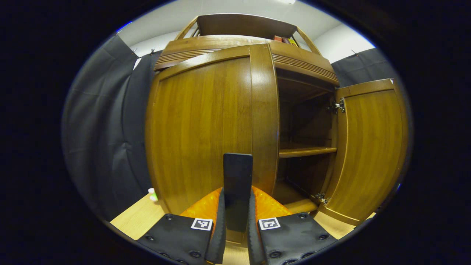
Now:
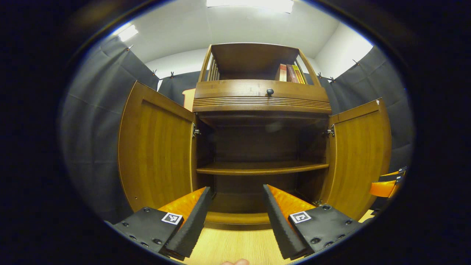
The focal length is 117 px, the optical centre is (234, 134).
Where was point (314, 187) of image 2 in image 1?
[313, 177]
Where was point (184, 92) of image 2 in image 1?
hidden
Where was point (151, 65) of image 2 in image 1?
[135, 47]
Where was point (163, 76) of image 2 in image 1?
[143, 54]
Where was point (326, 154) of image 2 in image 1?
[331, 135]
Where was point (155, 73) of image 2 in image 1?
[135, 52]
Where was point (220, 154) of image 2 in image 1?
hidden
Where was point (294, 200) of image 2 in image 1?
on the gripper
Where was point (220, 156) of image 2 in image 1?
hidden
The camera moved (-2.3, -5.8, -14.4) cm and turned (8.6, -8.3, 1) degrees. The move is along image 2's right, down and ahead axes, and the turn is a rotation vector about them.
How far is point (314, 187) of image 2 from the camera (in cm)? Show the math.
In image 1: (313, 177)
Lens distortion: too large to triangulate
Depth ≈ 44.1 cm
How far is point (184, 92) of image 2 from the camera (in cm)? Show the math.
In image 1: hidden, so can't triangulate
Depth ≈ 99.2 cm
